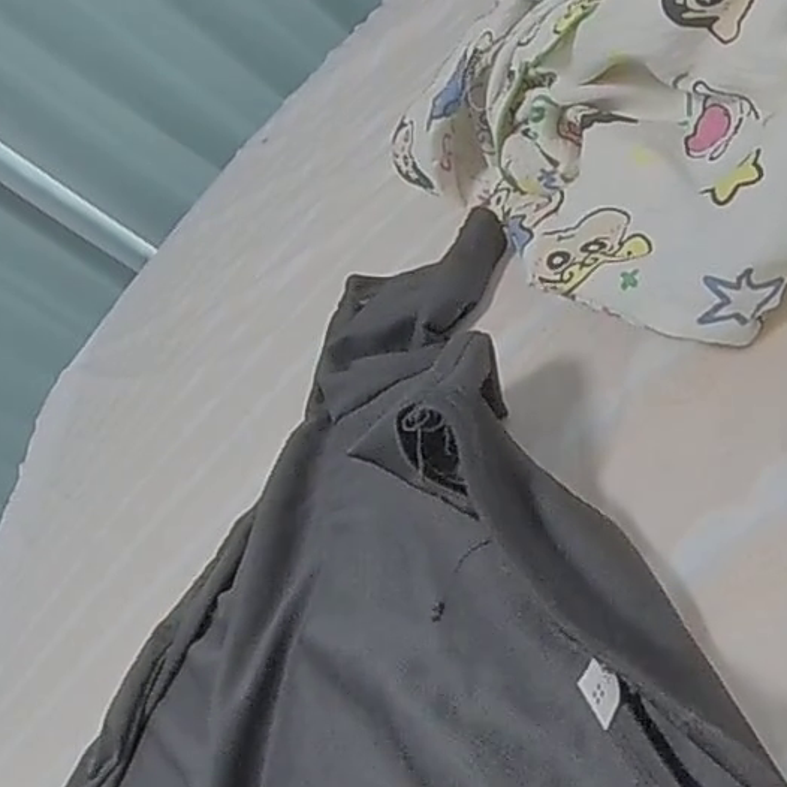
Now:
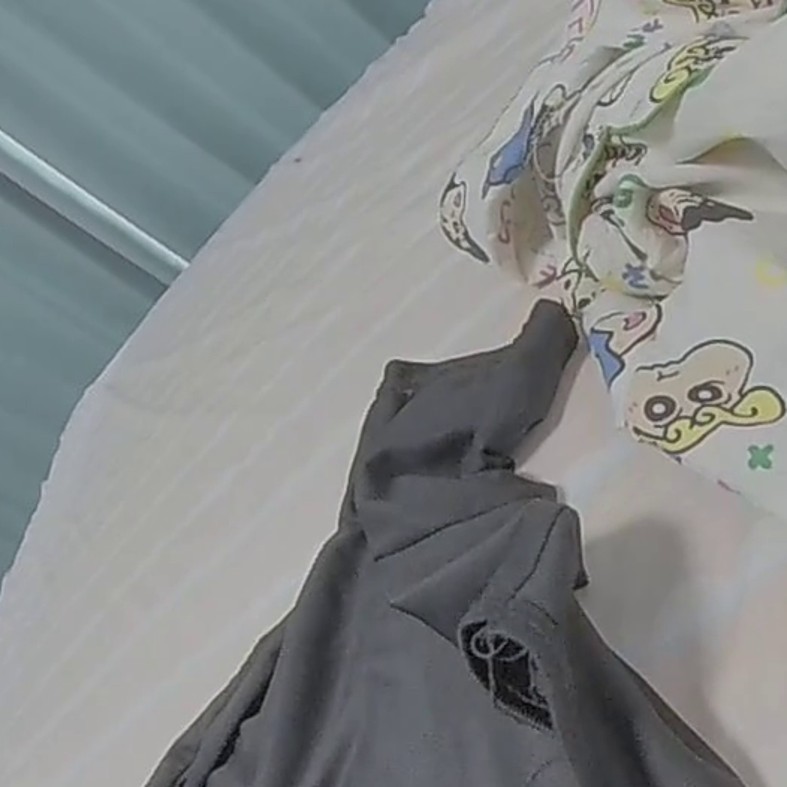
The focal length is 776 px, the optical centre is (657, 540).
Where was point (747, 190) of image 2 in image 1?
[636, 103]
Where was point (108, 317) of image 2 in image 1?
[78, 304]
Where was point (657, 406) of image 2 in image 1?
[556, 258]
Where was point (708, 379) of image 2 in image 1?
[596, 236]
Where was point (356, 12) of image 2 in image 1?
[314, 2]
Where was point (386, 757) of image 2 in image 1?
[343, 585]
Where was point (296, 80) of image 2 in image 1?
[258, 68]
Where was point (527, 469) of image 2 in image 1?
[459, 333]
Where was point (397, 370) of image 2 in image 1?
[355, 283]
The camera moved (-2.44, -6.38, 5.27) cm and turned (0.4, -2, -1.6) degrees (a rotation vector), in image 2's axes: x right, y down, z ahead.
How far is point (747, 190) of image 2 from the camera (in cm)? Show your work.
Same point in image 1: (636, 103)
Lens distortion: too large to triangulate
Estimated depth ≈ 25.6 cm
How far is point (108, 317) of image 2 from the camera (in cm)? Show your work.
Same point in image 1: (78, 304)
Lens distortion: too large to triangulate
Estimated depth ≈ 148.8 cm
